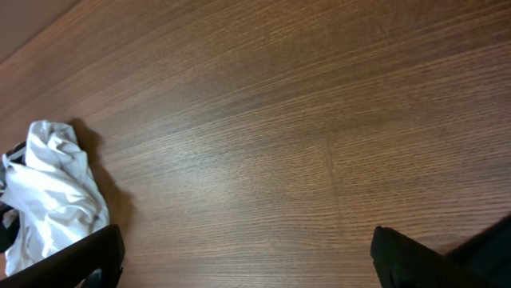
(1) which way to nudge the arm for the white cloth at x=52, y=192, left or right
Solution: left
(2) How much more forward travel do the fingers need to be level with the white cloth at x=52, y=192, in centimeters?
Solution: 21
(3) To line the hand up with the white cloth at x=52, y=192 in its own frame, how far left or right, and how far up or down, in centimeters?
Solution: left 27 / down 13
